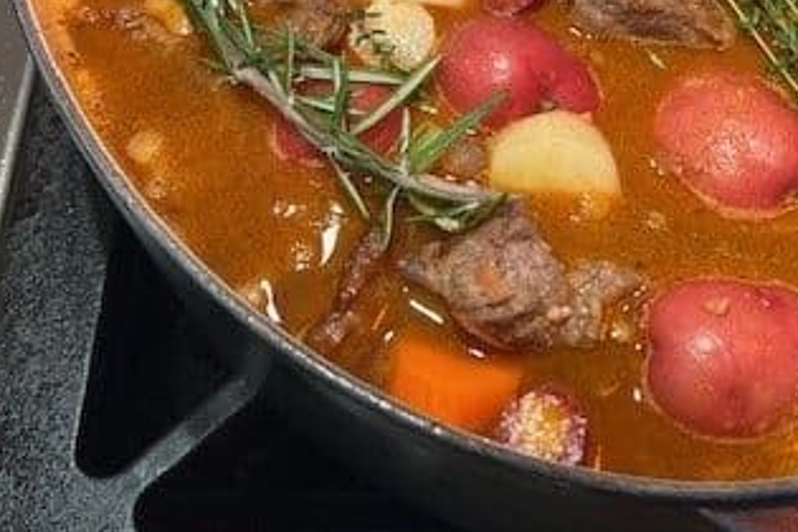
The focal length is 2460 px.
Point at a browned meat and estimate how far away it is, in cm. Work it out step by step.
Pixel: (520, 285)
Opposite edges: (406, 259), (609, 307)
Apparent size = √((609 − 406)² + (307 − 259)²) = 209 px
True size ≈ 4.9 cm
Distance from the camera = focal length × true size ÷ apparent size = 2460 × 4.9 ÷ 209 = 57.7 cm
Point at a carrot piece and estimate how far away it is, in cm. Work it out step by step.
Pixel: (452, 381)
Opposite edges: (391, 366), (513, 396)
Apparent size = √((513 − 391)² + (396 − 366)²) = 126 px
True size ≈ 3.0 cm
Distance from the camera = focal length × true size ÷ apparent size = 2460 × 3.0 ÷ 126 = 58.6 cm
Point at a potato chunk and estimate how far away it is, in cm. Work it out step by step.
Pixel: (556, 158)
Opposite edges: (490, 145), (616, 171)
Apparent size = √((616 − 490)² + (171 − 145)²) = 129 px
True size ≈ 3.2 cm
Distance from the camera = focal length × true size ÷ apparent size = 2460 × 3.2 ÷ 129 = 61.0 cm
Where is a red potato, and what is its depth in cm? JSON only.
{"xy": [738, 355], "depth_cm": 58.2}
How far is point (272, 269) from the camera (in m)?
0.587
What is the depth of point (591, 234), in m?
0.606
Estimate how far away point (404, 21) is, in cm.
62.4
